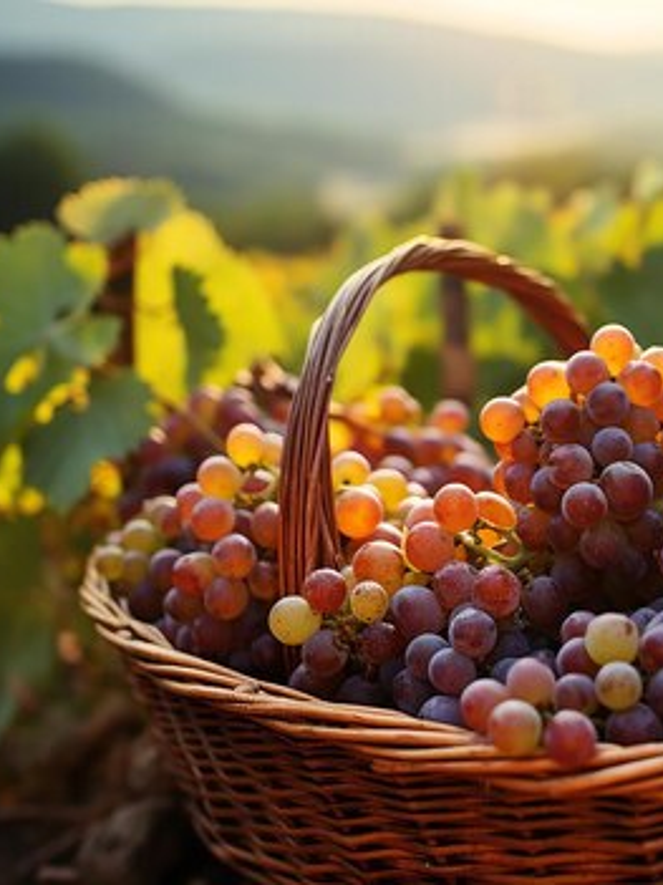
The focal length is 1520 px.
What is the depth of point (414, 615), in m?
0.563
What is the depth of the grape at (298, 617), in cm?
56.8
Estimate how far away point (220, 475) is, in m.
0.669
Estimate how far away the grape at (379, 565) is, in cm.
58.4
